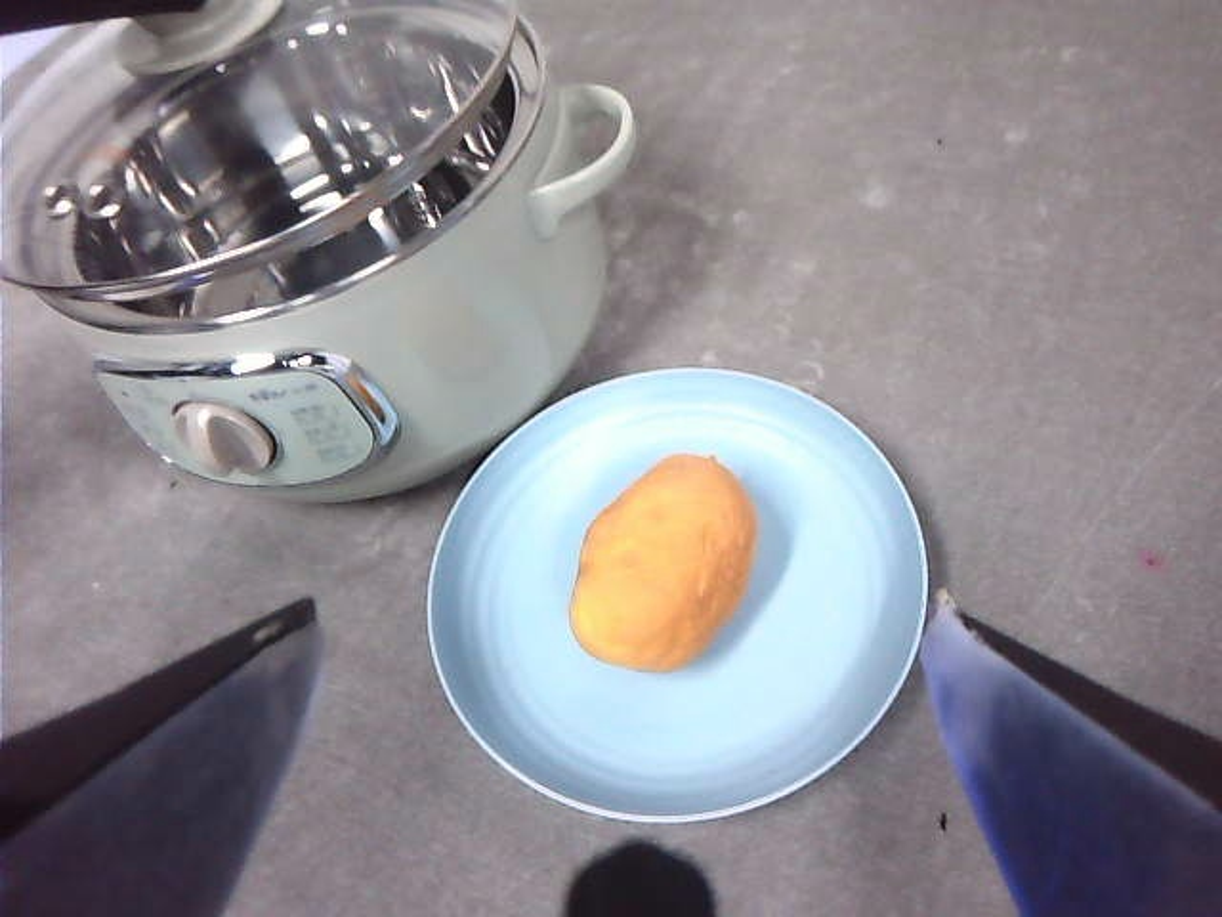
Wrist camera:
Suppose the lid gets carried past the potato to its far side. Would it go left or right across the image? right
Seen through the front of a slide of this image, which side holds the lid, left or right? left
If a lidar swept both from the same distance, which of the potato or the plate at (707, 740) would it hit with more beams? the plate
